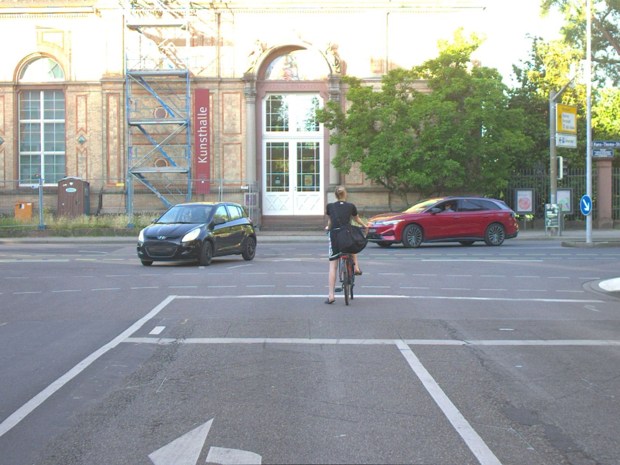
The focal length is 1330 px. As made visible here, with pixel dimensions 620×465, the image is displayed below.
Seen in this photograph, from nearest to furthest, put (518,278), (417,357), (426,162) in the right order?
1. (417,357)
2. (518,278)
3. (426,162)

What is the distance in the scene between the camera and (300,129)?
188ft

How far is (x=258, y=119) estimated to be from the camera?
186ft

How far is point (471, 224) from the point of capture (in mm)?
40337

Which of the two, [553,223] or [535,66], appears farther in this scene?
[535,66]

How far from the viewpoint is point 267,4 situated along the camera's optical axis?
185ft

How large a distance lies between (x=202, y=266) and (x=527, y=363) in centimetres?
1815

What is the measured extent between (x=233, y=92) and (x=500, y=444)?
161 ft

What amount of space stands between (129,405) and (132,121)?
47.7 metres

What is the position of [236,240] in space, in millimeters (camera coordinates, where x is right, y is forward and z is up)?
(-1752, 31630, -195)

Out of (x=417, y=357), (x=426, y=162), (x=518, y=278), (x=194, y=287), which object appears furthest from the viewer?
(x=426, y=162)

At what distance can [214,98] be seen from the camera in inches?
2105

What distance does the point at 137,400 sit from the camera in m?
10.4

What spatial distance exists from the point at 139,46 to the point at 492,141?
15169 millimetres

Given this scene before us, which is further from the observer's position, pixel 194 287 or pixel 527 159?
pixel 527 159

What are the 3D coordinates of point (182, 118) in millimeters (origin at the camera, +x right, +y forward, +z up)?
(-5267, 54744, 4653)

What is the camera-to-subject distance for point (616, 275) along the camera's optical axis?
2852 cm

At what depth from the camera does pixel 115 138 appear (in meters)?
57.0

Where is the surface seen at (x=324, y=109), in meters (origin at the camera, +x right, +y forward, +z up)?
(0.64, 57.24, 5.25)

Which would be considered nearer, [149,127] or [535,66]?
[149,127]

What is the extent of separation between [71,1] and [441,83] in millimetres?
16472

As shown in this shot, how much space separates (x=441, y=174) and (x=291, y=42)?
9442 mm

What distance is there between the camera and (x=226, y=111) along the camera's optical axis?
56.8m
